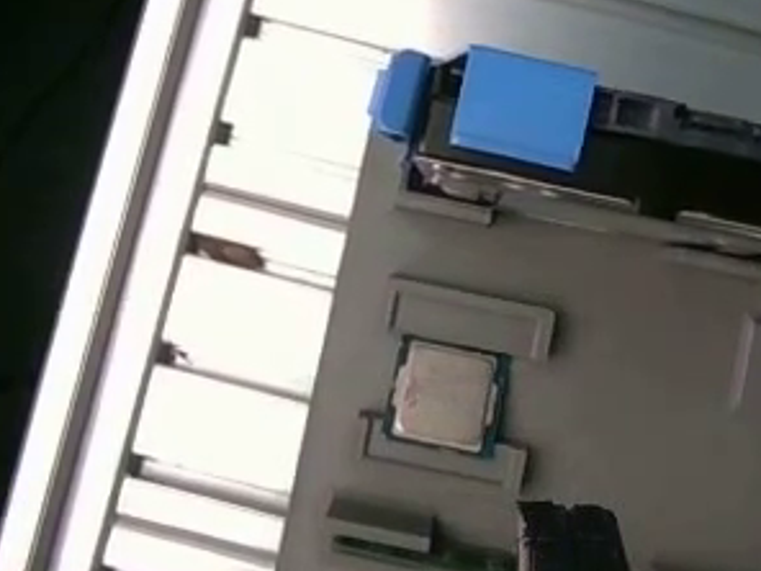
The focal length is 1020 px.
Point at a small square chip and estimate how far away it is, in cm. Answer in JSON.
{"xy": [446, 389], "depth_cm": 33.9}
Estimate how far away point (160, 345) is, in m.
0.354
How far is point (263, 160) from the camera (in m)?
0.359
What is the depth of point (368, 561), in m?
0.342
